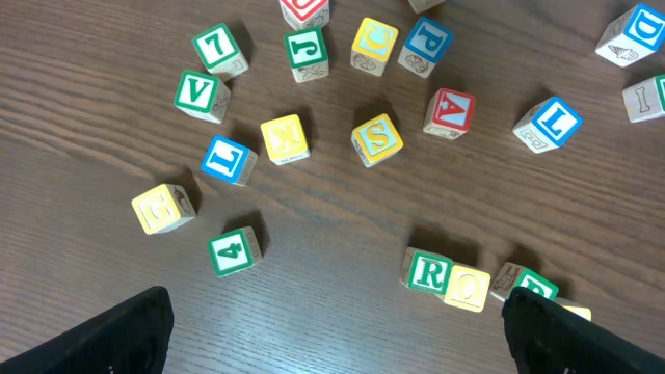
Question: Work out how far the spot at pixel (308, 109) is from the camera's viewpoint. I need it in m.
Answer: Approximately 0.291 m.

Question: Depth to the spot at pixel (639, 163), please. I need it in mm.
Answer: Approximately 285 mm.

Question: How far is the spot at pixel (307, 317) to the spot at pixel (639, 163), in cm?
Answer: Approximately 31.1 cm.

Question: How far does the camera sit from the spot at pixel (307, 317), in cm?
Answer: Approximately 28.0 cm.

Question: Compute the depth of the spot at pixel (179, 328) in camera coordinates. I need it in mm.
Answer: Approximately 280 mm.

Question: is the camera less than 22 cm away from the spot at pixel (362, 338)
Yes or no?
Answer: No.

